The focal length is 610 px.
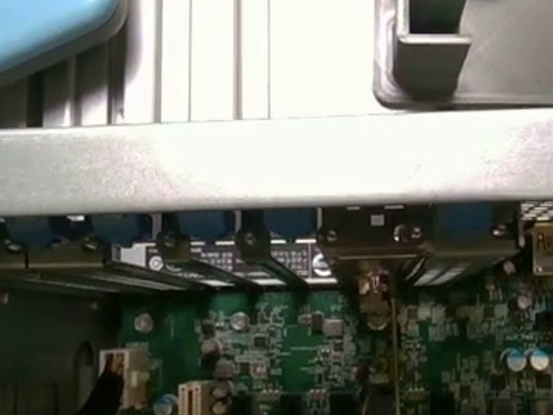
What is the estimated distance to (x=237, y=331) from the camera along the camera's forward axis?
0.256m

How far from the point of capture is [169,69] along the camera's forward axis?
303mm

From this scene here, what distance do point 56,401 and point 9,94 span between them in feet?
0.525

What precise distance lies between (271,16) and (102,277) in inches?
6.64

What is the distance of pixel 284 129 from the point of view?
111 millimetres

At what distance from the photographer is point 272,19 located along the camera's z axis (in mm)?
302

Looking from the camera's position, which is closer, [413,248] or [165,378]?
[413,248]

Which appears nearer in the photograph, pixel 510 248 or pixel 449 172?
pixel 449 172

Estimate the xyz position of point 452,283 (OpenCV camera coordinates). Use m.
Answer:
(0.071, 0.031, 0.238)

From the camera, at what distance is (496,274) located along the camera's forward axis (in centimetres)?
24.5

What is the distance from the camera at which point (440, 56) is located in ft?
0.833

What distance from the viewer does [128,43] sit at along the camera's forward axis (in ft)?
1.014

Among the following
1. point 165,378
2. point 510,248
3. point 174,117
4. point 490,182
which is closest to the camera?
point 490,182

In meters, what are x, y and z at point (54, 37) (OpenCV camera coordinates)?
(-0.094, -0.072, 0.275)

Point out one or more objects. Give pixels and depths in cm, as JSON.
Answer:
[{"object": "thin green gpu card", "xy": [378, 409], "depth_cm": 18.2}]

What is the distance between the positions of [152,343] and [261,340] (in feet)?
0.155

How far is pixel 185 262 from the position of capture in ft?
0.516

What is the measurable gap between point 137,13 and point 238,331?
16.6 cm
